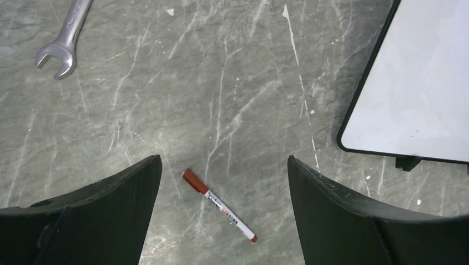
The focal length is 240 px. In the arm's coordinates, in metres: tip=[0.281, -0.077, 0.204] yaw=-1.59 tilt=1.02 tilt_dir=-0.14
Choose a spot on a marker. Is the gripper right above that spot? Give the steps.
Marker: at (189, 176)
Spot straight below the gripper: (202, 161)
Gap right in the image ≈ -0.018 m
Gap up in the image ≈ -0.020 m
Image right, in the arm's axes = (cos(yaw), sin(yaw)) = (cos(-1.59), sin(-1.59)) = (-0.019, -1.000)
Image up, in the arm's axes = (-sin(yaw), cos(yaw)) = (1.000, -0.019)
Move = gap right × image right + gap up × image up = -0.018 × (-0.019, -1.000) + (-0.020) × (1.000, -0.019) = (-0.020, 0.018) m
New position = tip + move = (0.281, -0.077) + (-0.020, 0.018) = (0.261, -0.059) m
Length of the move = √((-0.020)² + 0.018²) = 0.027 m
Lined up (within 0.02 m)? 0.027 ≥ 0.02, so no
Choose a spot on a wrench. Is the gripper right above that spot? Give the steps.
Wrench: at (59, 49)
Spot straight below the gripper: (202, 161)
Gap right in the image ≈ -0.192 m
Gap up in the image ≈ 0.143 m
Image right, in the arm's axes = (cos(yaw), sin(yaw)) = (cos(-1.59), sin(-1.59)) = (-0.019, -1.000)
Image up, in the arm's axes = (-sin(yaw), cos(yaw)) = (1.000, -0.019)
Move = gap right × image right + gap up × image up = -0.192 × (-0.019, -1.000) + 0.143 × (1.000, -0.019) = (0.147, 0.189) m
New position = tip + move = (0.281, -0.077) + (0.147, 0.189) = (0.428, 0.112) m
Length of the move = √(0.147² + 0.189²) = 0.239 m
Lined up (within 0.02 m)? 0.239 ≥ 0.02, so no
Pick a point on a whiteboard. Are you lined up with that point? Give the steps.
Whiteboard: at (407, 117)
Spot straight below the gripper: (202, 161)
Gap right in the image ≈ 0.283 m
Gap up in the image ≈ 0.065 m
Image right, in the arm's axes = (cos(yaw), sin(yaw)) = (cos(-1.59), sin(-1.59)) = (-0.019, -1.000)
Image up, in the arm's axes = (-sin(yaw), cos(yaw)) = (1.000, -0.019)
Move = gap right × image right + gap up × image up = 0.283 × (-0.019, -1.000) + 0.065 × (1.000, -0.019) = (0.060, -0.284) m
New position = tip + move = (0.281, -0.077) + (0.060, -0.284) = (0.341, -0.361) m
Length of the move = √(0.060² + (-0.284)²) = 0.290 m
Lined up (within 0.02 m)? 0.290 ≥ 0.02, so no
